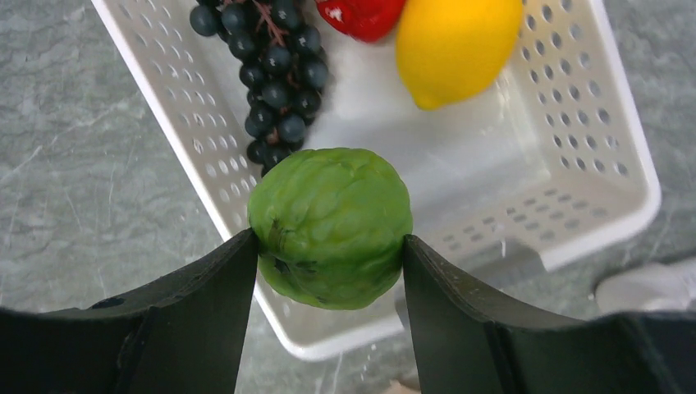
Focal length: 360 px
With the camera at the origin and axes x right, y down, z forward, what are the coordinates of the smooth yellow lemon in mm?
(58, -82, 187)

